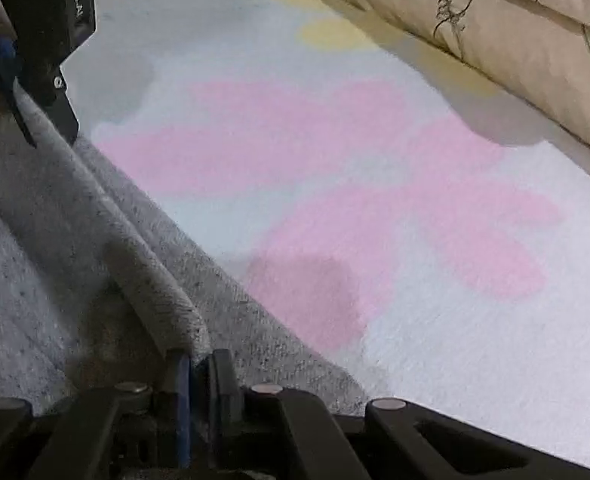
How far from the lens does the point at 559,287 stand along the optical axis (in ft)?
1.051

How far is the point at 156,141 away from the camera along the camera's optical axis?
0.966 feet

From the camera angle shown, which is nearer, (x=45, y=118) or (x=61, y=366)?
(x=61, y=366)

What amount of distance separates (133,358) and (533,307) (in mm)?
225

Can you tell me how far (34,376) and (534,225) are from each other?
32.4 cm

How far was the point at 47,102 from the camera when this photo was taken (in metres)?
0.214

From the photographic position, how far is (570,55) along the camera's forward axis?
0.464 m

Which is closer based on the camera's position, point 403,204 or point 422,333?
point 422,333

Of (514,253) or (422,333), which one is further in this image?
(514,253)

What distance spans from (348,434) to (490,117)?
43.7cm

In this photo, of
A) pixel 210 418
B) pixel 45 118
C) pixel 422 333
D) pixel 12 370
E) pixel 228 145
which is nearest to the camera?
pixel 210 418

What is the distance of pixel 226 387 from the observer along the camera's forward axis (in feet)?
0.352

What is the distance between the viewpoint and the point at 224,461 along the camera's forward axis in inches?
3.77

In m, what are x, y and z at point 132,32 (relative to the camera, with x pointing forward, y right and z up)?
(0.387, -0.118, 0.157)

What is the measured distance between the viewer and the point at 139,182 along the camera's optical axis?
10.43 inches

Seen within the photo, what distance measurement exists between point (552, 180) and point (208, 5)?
1.085ft

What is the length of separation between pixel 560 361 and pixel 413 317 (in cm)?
9.2

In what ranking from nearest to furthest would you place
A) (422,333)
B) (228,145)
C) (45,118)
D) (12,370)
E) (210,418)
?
(210,418) → (12,370) → (45,118) → (422,333) → (228,145)

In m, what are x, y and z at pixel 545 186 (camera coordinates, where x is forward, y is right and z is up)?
(0.414, 0.201, 0.040)

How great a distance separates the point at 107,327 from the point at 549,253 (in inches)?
11.23

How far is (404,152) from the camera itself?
0.373 m

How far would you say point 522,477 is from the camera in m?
0.066

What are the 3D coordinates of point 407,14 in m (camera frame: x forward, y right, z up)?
(0.549, 0.125, 0.233)
